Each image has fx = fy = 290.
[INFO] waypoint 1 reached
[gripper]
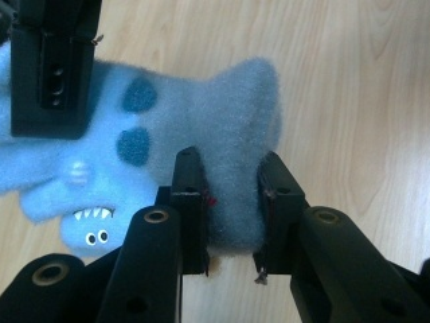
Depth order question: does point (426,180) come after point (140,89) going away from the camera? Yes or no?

yes

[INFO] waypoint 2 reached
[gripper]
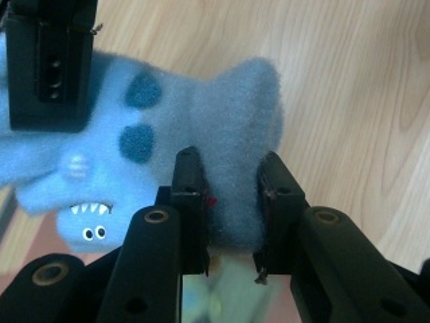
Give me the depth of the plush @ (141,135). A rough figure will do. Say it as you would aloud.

one hundred two millimetres

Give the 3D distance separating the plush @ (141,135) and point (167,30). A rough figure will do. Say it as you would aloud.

two hundred seventy-nine millimetres

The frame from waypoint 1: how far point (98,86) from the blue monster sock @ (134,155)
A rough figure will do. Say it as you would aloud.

thirty-eight millimetres

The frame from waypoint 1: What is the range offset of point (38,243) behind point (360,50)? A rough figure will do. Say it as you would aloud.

sixty millimetres

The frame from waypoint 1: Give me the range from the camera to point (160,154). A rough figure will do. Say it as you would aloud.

one hundred one millimetres

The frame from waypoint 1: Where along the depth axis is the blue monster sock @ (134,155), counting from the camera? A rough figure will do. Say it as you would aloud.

one hundred three millimetres

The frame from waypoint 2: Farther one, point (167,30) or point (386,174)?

point (167,30)

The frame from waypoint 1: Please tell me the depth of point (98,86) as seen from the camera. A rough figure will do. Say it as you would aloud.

one hundred seventeen millimetres

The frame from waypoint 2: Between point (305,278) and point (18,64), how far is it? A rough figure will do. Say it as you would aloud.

ninety-nine millimetres

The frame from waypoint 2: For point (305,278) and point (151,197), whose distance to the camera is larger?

point (151,197)

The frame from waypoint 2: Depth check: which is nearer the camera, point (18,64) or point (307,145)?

point (18,64)

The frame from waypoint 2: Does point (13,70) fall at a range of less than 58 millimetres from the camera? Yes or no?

no

